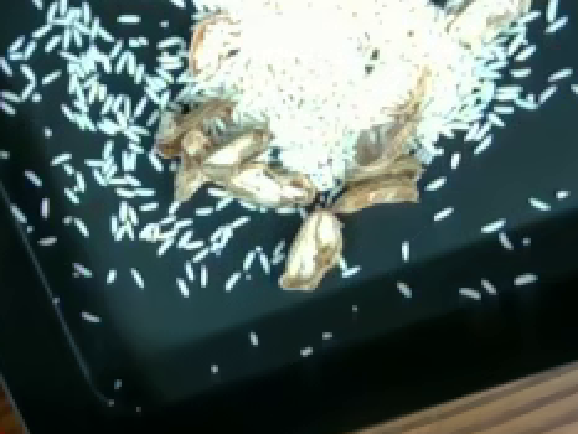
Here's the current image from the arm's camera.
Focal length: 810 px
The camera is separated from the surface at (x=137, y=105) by 0.243 m.
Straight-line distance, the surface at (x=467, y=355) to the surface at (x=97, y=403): 0.119 m.
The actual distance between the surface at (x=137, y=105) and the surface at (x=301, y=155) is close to 0.052 m.
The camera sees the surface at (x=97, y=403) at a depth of 0.262 m.
